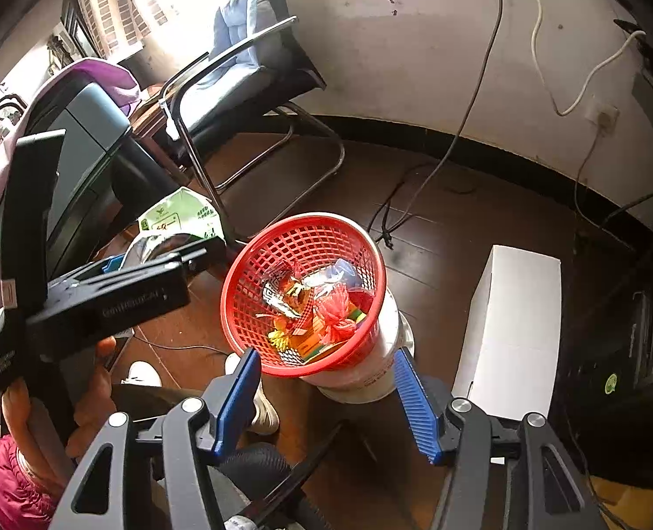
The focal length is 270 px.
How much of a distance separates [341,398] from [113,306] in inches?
23.83

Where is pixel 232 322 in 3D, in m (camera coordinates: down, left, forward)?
(0.073, 0.121, 0.331)

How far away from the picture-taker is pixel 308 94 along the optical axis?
101.0 centimetres

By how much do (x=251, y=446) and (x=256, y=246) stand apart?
26.5 centimetres

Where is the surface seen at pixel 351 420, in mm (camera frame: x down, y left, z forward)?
(393, -62, 609)

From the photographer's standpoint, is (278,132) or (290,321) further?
(278,132)

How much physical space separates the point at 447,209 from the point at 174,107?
33.26 inches

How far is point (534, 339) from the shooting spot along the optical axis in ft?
0.996

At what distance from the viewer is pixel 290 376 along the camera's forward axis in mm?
270

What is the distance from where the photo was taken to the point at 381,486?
50.3cm

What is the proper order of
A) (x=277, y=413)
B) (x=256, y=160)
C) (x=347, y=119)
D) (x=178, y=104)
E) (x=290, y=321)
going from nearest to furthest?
(x=290, y=321), (x=178, y=104), (x=277, y=413), (x=347, y=119), (x=256, y=160)

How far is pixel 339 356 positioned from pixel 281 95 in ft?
2.457

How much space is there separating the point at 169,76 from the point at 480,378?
2.081m

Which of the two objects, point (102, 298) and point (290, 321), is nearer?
point (102, 298)

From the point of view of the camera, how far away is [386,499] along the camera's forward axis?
481mm

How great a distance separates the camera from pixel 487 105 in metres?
0.634

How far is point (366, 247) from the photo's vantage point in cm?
32.7

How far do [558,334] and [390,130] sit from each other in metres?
0.919

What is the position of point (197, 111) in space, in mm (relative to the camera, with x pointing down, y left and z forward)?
(-451, 370, 633)

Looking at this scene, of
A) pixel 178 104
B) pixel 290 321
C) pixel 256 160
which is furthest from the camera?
pixel 256 160

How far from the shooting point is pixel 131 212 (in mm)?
300

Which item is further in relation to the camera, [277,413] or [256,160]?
[256,160]

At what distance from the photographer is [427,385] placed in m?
0.084
